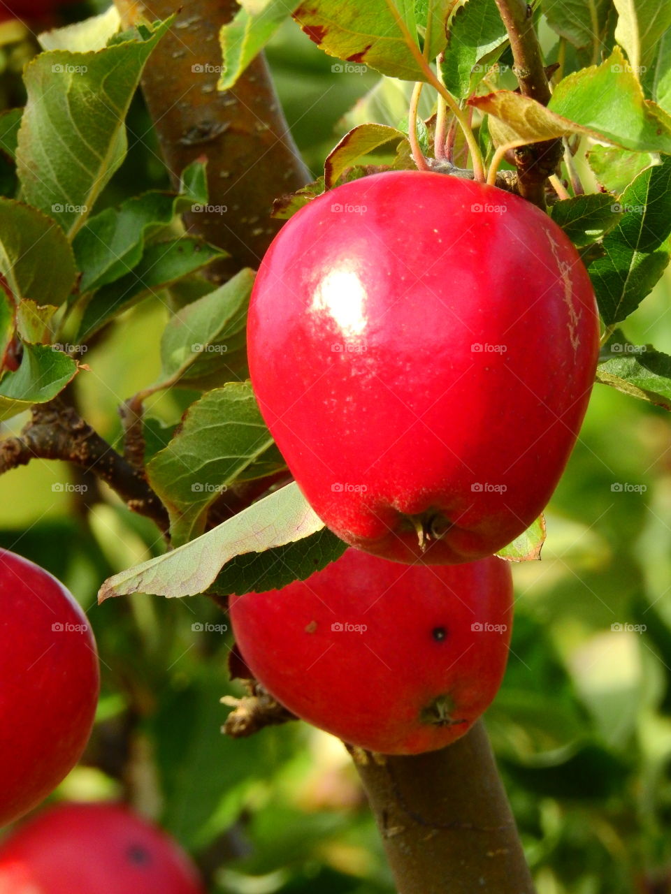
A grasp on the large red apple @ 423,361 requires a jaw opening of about 0.064 m.
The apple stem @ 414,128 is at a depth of 0.336 m.
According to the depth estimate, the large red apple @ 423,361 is 0.306 m from the camera.
